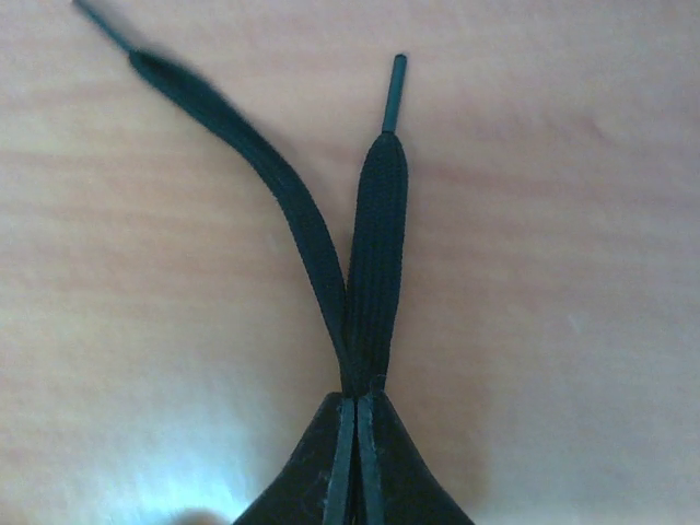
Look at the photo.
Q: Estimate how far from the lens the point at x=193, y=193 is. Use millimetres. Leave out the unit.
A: 101
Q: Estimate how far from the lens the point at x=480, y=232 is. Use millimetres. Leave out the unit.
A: 97
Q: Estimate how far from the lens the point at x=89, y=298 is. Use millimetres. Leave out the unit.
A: 103
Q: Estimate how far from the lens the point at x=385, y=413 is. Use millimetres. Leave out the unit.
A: 77
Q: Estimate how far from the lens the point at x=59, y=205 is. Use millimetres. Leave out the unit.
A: 103
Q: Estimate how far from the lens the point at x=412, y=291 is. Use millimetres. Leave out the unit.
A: 98
